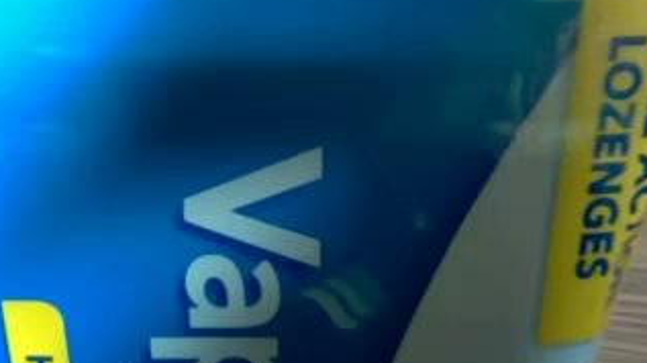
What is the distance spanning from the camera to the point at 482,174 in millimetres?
58

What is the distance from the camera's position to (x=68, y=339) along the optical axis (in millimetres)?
61

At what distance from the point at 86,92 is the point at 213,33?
0.011 metres

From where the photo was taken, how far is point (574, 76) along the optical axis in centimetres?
5.5

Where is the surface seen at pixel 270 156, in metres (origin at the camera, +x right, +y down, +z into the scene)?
(-0.004, -0.002, 0.054)

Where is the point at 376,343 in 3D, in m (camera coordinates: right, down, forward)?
(0.005, 0.015, 0.065)

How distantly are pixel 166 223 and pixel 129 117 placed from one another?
1.0cm

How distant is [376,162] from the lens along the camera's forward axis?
2.21 inches

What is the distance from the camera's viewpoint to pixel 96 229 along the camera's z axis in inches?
2.19

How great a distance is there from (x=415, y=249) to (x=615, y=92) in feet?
0.067

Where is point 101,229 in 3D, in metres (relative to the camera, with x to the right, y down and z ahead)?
(-0.019, 0.004, 0.056)

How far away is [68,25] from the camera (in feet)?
0.155

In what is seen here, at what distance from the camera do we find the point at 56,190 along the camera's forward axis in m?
0.054

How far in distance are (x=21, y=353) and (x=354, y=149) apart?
0.037 metres

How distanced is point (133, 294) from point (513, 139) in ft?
0.115

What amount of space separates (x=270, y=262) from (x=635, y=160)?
3.1 cm

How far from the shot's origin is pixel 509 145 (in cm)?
5.7

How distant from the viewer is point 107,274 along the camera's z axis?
0.058 m
